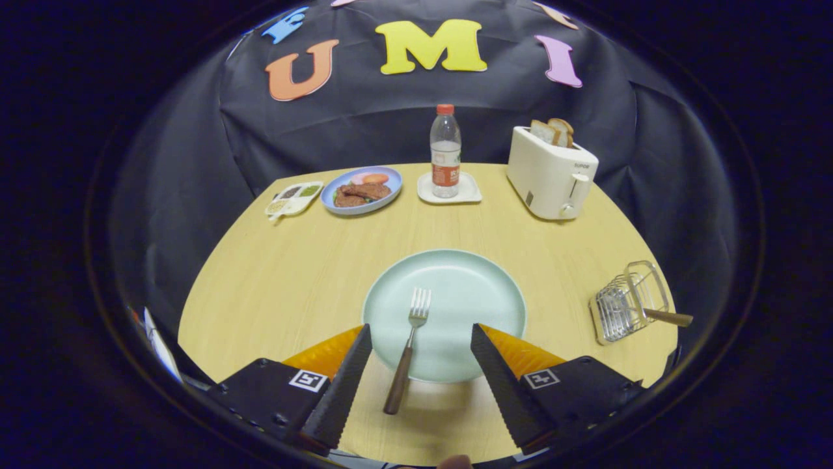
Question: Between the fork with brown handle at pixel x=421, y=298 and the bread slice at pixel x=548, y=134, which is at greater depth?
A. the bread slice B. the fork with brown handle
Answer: A

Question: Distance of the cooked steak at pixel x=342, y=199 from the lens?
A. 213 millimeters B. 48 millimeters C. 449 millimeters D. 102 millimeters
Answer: C

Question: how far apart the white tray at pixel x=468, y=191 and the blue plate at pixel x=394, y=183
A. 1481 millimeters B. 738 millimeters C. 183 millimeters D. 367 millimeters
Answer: C

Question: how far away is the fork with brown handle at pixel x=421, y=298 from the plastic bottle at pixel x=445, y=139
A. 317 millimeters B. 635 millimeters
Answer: A

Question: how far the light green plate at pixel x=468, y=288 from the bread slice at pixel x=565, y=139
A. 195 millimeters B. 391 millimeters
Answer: B

